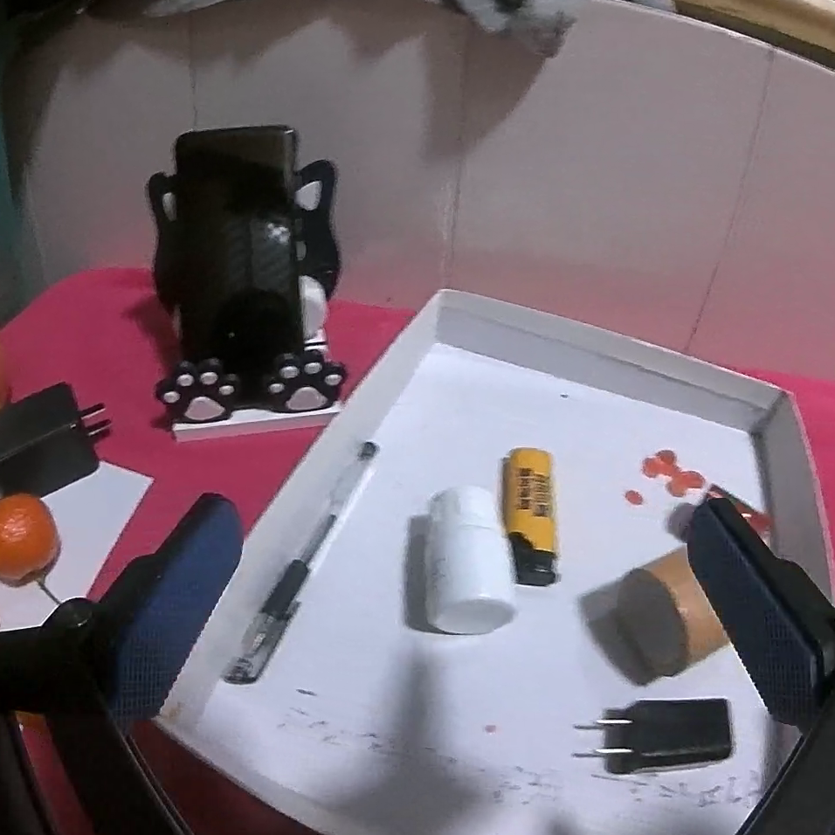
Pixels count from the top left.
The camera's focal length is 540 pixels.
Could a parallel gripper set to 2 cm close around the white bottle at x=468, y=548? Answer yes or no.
no

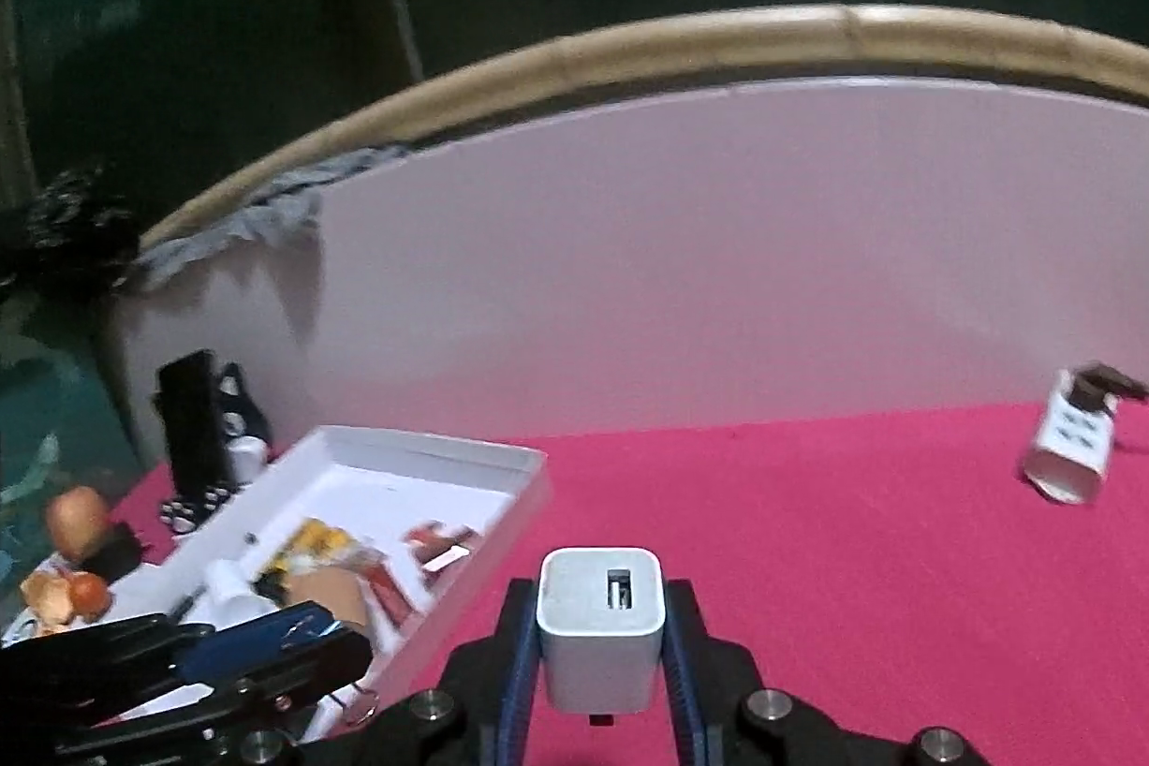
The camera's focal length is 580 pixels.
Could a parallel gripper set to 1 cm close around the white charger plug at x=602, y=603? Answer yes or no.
no

